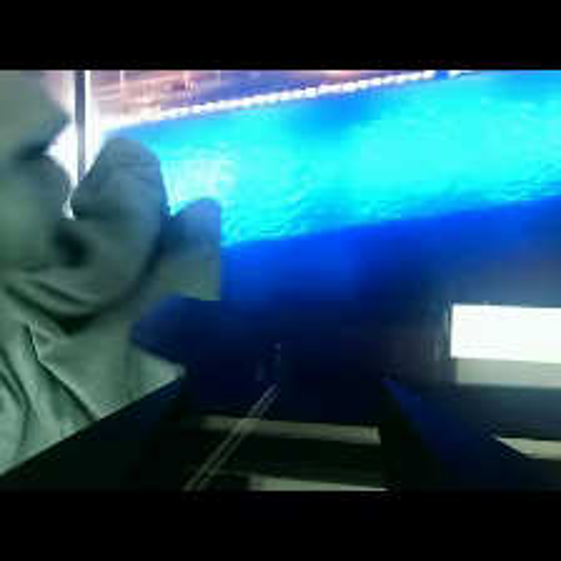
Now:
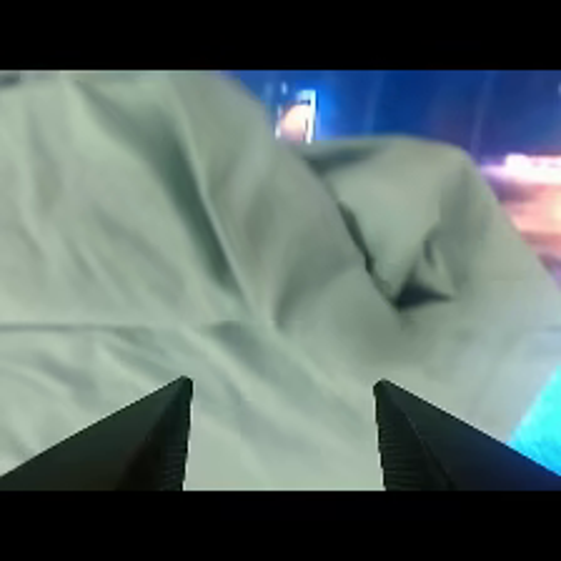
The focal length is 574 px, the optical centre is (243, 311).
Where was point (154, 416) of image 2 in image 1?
on the gripper
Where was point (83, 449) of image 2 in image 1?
on the gripper
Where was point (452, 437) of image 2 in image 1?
on the gripper
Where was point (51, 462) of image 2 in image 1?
on the gripper
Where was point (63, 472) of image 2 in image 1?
on the gripper
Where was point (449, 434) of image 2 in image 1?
on the gripper
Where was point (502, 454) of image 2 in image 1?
on the gripper
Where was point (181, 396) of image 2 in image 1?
on the gripper
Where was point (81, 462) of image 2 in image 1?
on the gripper
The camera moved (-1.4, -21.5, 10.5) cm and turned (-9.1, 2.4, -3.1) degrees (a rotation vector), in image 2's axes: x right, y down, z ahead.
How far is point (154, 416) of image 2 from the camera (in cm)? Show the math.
Match in image 1: it moves with the camera, so can't triangulate
Estimated depth ≈ 13.6 cm
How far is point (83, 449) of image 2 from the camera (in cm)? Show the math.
Match in image 1: it moves with the camera, so can't triangulate
Estimated depth ≈ 11.6 cm
